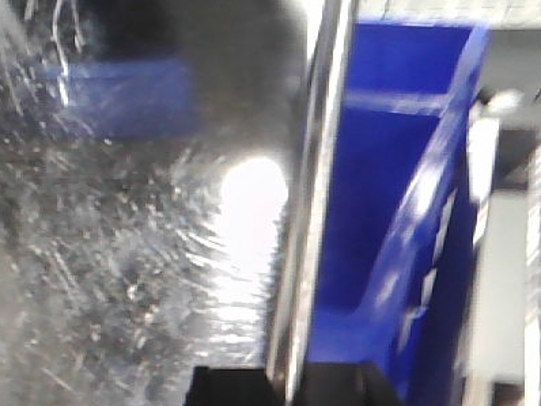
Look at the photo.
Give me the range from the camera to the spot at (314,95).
6.1 in.

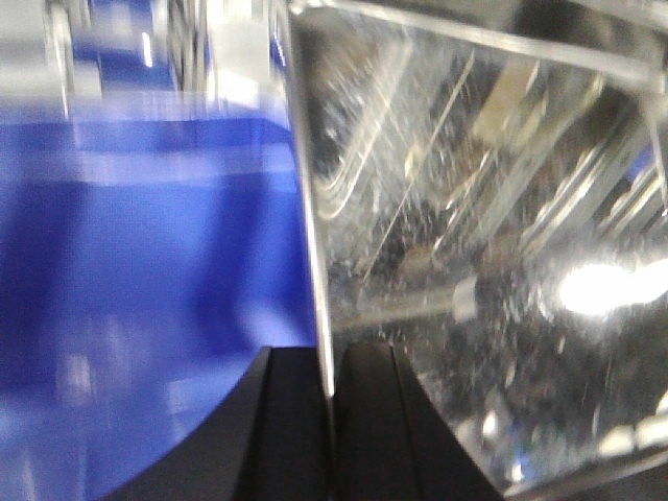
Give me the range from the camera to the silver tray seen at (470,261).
9.4 in.

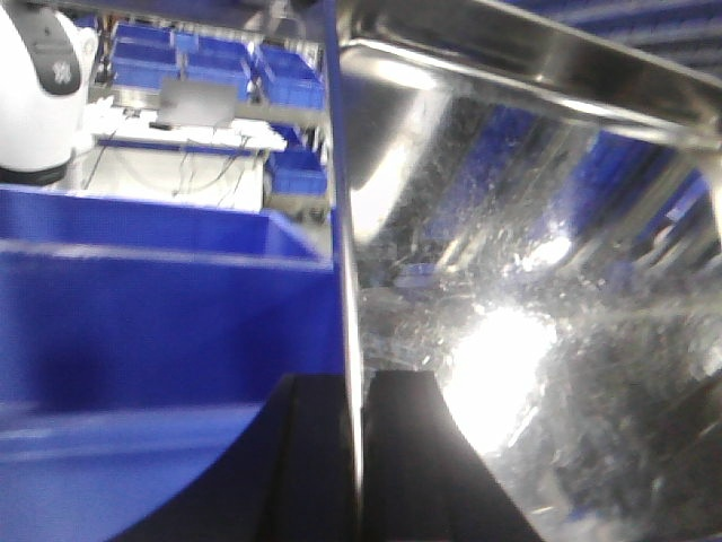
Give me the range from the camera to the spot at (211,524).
2.7 in.

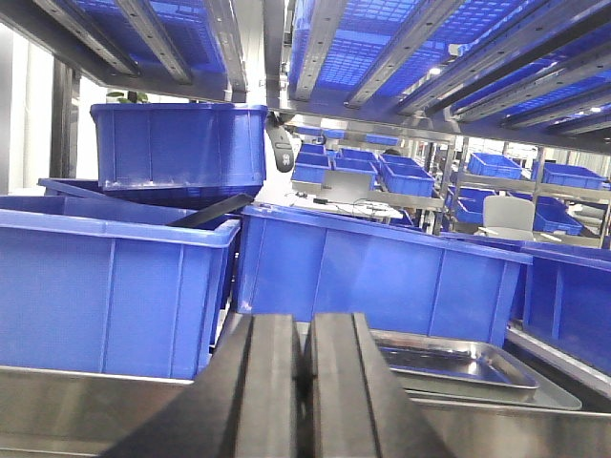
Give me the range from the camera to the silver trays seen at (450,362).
27.5 in.

